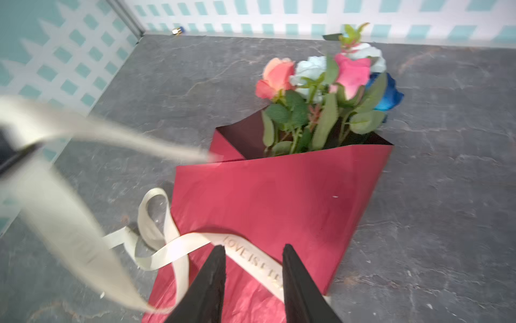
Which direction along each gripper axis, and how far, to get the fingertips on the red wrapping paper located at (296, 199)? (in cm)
5.2 centimetres to the right, then 5.0 centimetres down, then 10.3 centimetres forward
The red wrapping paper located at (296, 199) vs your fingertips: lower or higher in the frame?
higher
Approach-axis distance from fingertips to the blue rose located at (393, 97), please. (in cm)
18.3 centimetres
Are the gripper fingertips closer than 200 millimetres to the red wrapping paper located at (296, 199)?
yes
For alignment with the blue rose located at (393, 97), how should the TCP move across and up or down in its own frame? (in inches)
7.4 inches to the right, then 1.7 inches up
